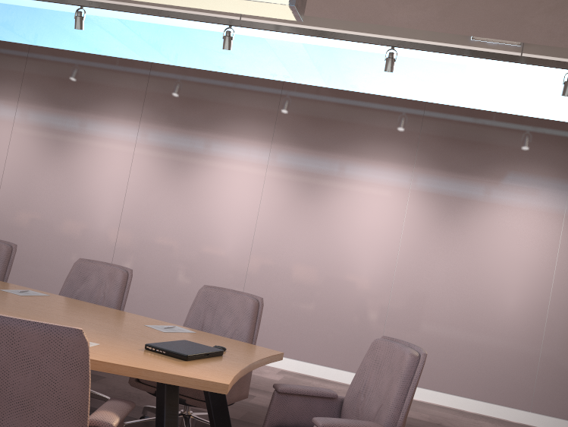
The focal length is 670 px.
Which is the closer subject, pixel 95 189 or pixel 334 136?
pixel 334 136

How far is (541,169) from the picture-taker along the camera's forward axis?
670cm

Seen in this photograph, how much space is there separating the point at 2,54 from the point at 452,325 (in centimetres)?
603

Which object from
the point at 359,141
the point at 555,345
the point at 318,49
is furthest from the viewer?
the point at 318,49

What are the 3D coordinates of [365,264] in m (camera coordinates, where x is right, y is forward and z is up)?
(0.86, 7.01, -0.53)

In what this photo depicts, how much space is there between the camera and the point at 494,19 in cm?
458

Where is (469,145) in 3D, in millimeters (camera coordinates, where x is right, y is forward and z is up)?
(1918, 6875, 701)

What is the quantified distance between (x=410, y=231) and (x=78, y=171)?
382 cm

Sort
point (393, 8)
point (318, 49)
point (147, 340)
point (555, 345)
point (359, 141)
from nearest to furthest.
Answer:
point (147, 340) < point (393, 8) < point (555, 345) < point (359, 141) < point (318, 49)

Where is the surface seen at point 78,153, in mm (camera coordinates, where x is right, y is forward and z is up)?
(-2349, 7805, 690)

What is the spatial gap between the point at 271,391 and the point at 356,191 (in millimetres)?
2308

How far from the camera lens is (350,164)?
23.4ft

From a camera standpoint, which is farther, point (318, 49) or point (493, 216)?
point (318, 49)

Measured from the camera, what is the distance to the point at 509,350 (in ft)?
21.8

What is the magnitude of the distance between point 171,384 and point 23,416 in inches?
24.1

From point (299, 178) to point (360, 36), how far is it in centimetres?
184

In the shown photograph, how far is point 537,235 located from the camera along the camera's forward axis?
6.66 metres

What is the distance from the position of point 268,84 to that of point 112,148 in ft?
6.33

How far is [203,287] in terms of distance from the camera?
4.51 metres

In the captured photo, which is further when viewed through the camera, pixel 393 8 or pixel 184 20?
pixel 184 20

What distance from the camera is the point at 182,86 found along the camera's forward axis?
760cm

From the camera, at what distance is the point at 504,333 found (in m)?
6.65

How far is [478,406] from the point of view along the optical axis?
6.66m
